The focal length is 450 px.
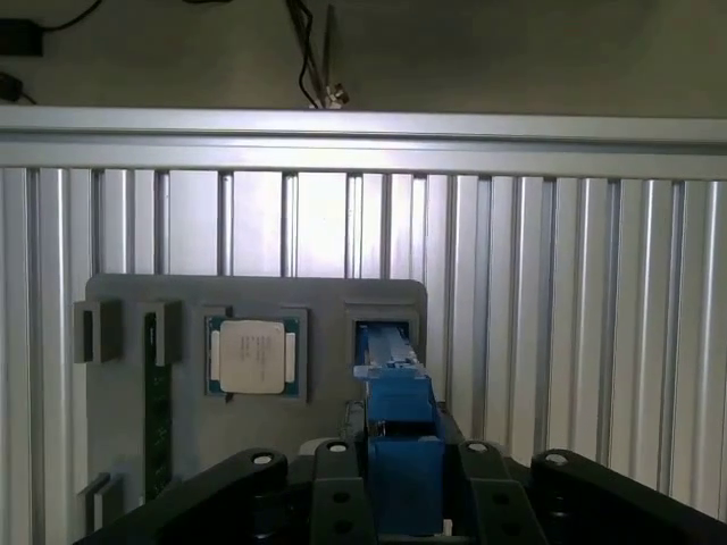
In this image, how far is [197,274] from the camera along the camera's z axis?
0.899ft

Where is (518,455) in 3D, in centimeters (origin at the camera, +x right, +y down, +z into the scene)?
(9.8, 11.3, 28.0)

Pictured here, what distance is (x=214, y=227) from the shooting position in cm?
27.4

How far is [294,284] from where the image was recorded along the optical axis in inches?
10.57

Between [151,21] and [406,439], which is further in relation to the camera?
[151,21]

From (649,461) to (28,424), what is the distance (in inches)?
15.45

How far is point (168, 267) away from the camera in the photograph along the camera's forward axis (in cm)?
27.7

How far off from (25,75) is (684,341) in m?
1.390

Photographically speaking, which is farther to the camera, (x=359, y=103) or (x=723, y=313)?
(x=359, y=103)

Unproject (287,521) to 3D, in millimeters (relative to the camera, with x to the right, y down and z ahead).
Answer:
(-16, 53, 97)

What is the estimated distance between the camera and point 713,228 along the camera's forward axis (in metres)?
0.277

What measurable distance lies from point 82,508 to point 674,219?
393 millimetres

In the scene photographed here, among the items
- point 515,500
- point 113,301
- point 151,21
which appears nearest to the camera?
point 515,500

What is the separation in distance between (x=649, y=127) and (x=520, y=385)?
0.581ft

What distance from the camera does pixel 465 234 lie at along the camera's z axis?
276 mm

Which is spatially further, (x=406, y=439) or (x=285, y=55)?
(x=285, y=55)

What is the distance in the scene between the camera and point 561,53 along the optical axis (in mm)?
1072

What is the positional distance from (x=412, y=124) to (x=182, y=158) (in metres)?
0.142

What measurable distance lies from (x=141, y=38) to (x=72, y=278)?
1.040m

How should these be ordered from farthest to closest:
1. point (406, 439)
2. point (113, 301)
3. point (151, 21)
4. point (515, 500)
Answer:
point (151, 21), point (113, 301), point (406, 439), point (515, 500)

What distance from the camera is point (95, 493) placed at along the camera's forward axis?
0.840 ft

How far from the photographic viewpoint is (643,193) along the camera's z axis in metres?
0.276

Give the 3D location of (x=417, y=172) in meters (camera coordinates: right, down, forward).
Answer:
(0.033, -0.065, 0.274)
